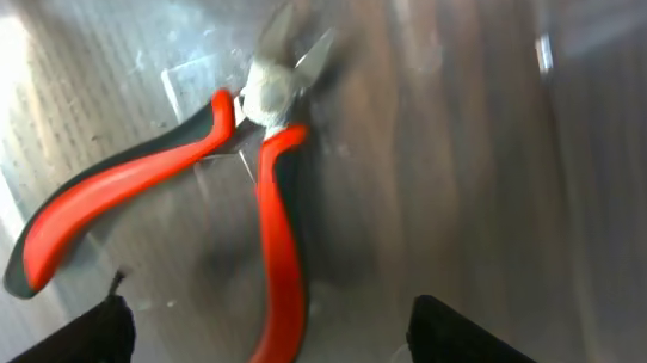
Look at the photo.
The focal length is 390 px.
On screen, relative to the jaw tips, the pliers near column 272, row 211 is higher.
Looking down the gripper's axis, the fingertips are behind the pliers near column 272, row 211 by 0.02 metres.
